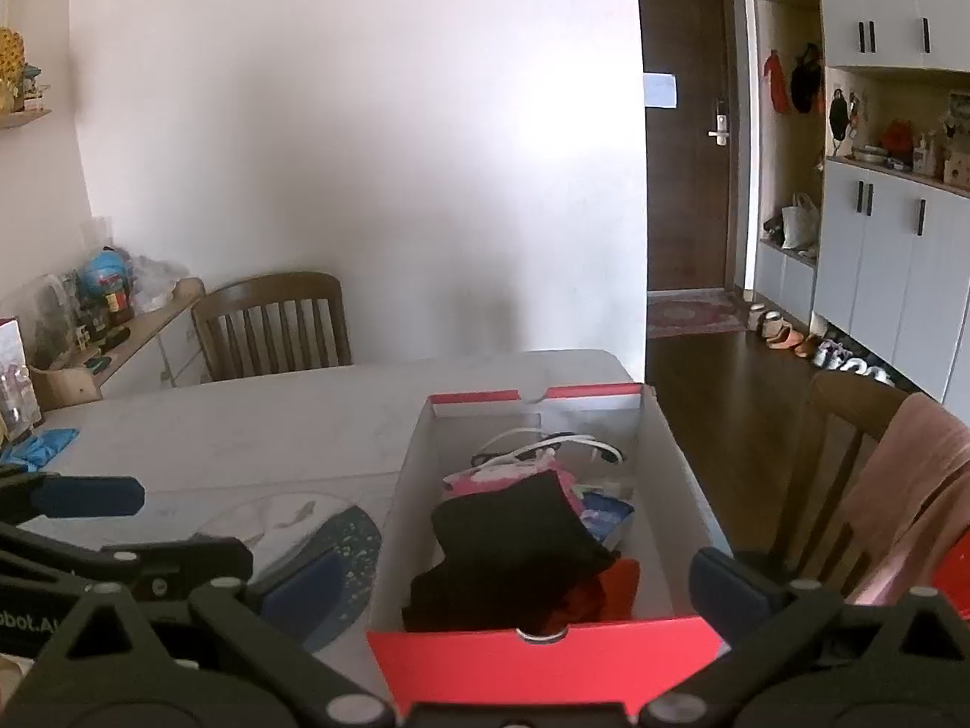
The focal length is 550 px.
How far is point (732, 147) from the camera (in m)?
2.77
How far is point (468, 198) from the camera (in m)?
1.36
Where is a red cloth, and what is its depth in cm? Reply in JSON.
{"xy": [773, 67], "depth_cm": 233.8}
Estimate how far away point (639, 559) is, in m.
0.45
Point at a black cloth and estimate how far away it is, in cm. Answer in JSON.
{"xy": [516, 547], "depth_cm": 34.4}
